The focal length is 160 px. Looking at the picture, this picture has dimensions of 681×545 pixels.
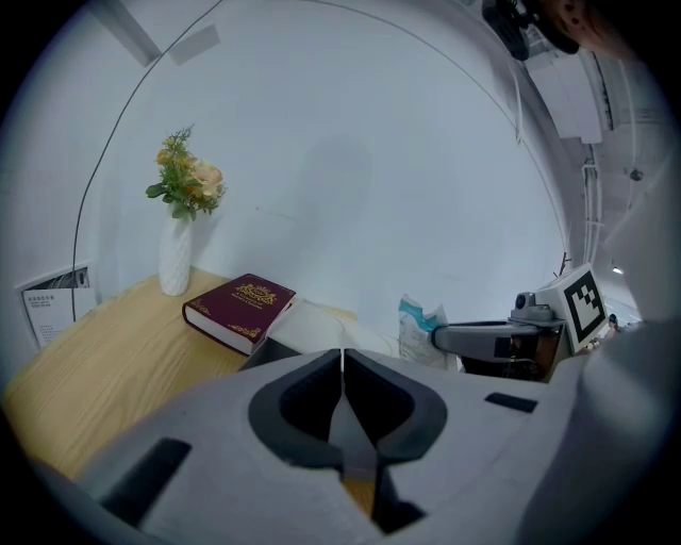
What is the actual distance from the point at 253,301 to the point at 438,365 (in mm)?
340

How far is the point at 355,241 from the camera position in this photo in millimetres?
472

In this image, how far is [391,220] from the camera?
47.6 centimetres

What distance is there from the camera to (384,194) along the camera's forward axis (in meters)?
0.454

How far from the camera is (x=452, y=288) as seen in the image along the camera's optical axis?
1.918ft

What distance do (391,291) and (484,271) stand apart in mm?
515

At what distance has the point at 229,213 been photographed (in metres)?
0.390

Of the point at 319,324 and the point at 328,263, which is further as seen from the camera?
the point at 328,263

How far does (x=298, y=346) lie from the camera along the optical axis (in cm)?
21.9

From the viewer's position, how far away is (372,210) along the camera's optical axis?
0.459 meters

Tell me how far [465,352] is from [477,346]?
13mm

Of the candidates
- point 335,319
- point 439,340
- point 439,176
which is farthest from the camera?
point 439,176

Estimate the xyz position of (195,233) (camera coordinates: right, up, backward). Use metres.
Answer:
(-0.431, 0.115, -0.376)

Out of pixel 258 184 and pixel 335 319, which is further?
pixel 258 184

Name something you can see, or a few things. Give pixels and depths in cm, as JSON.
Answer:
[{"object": "book", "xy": [239, 308], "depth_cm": 27.7}, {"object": "packet", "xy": [418, 328], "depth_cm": 16.4}]

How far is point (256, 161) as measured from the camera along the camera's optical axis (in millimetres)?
371

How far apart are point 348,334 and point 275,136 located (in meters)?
0.549

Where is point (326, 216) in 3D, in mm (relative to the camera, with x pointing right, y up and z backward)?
(-40, 158, -441)
